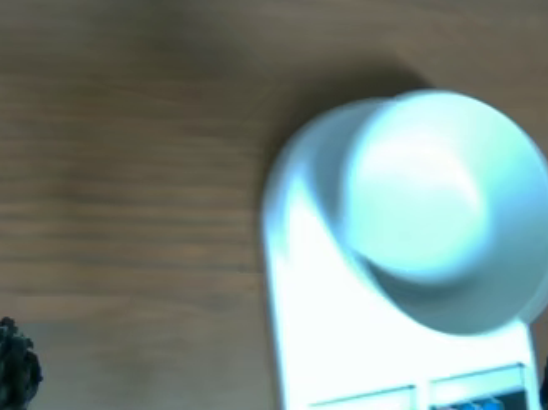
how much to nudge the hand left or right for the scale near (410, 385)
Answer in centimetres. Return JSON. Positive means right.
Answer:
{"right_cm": 6.4}
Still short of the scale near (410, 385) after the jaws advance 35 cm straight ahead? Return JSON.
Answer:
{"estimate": false}
